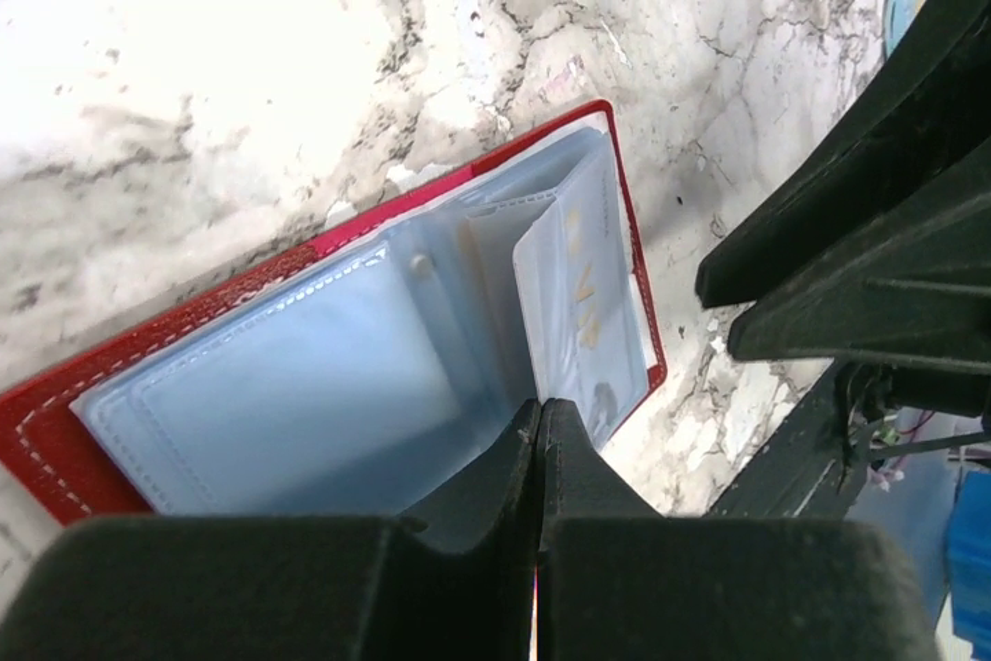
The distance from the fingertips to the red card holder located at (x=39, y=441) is 9.6 centimeters.
